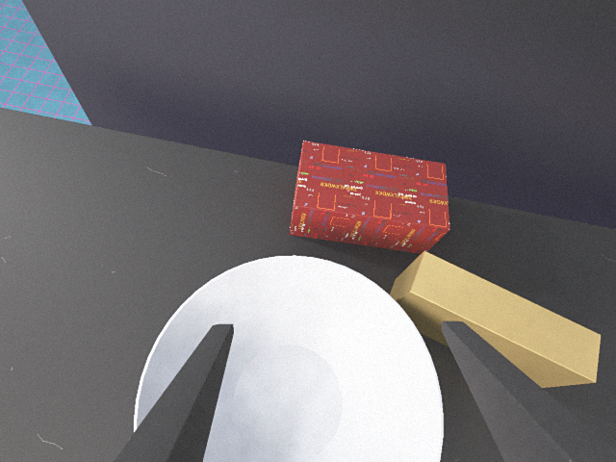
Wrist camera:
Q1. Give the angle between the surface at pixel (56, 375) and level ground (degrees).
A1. 0

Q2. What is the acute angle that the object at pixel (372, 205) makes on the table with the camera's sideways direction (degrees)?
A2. 6

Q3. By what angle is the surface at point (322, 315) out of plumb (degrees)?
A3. 44

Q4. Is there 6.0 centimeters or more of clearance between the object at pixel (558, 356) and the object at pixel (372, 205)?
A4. Nope.

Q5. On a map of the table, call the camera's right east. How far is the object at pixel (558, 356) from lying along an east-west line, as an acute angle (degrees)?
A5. 25

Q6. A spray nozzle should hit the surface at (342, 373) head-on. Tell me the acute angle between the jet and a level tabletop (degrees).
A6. 46

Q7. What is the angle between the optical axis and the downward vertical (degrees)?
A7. 26

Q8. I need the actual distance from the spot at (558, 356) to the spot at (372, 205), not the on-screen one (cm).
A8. 22.6

